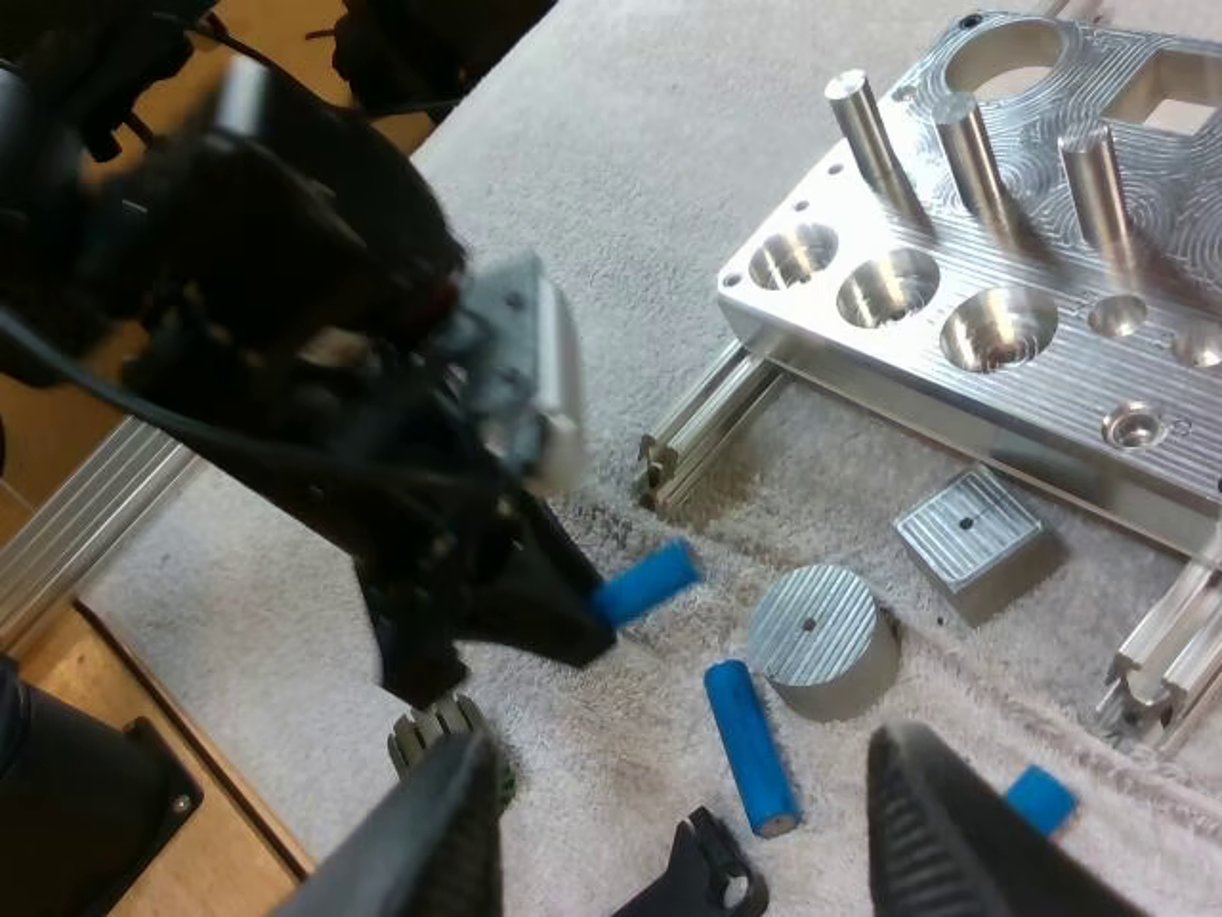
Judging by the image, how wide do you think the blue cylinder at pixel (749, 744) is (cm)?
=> That'd be about 1.7 cm.
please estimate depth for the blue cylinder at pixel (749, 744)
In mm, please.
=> I'd estimate 416 mm.
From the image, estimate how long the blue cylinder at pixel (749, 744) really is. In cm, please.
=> Maybe 6.5 cm.
